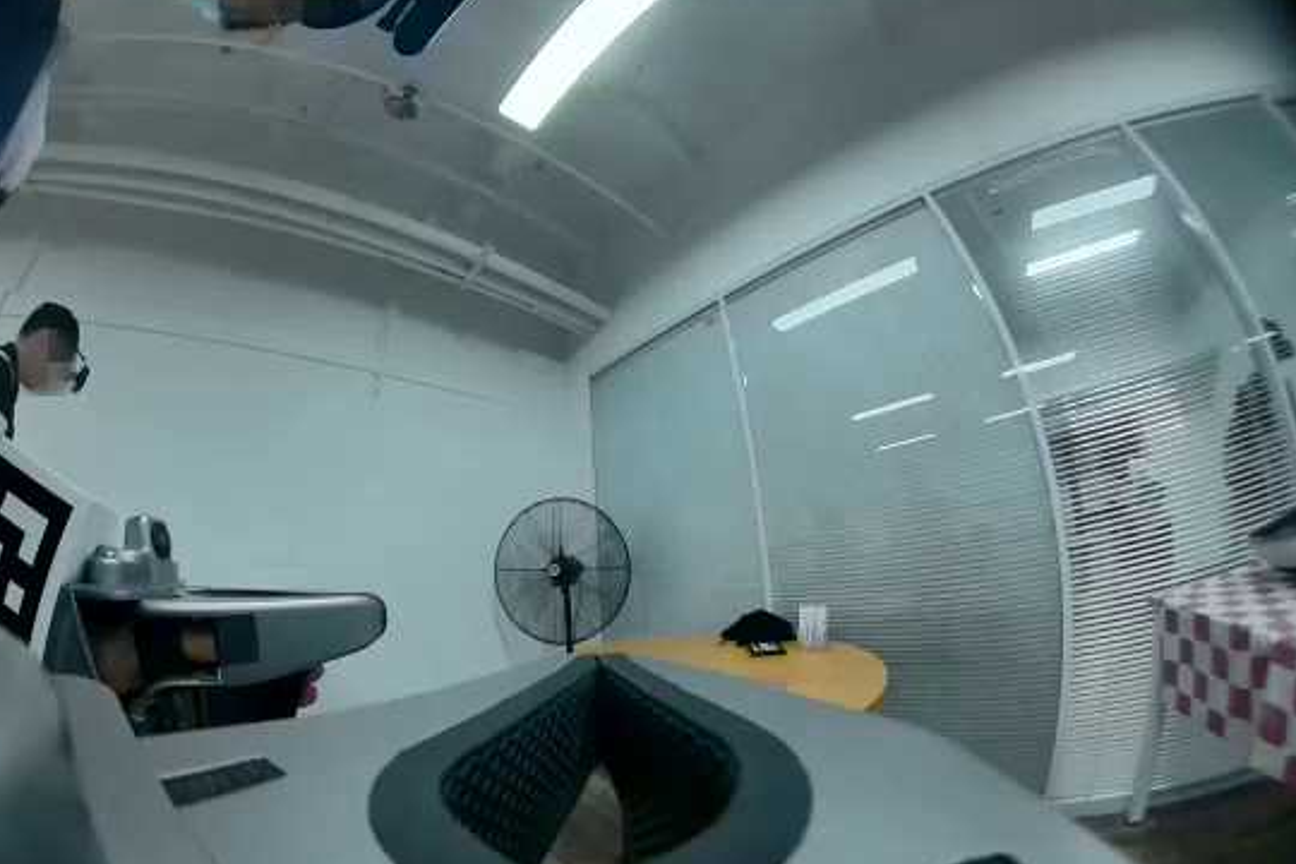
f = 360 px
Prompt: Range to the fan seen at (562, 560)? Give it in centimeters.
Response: Estimated at 178.8 cm.

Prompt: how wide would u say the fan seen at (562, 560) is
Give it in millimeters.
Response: Around 731 mm, I'd say.

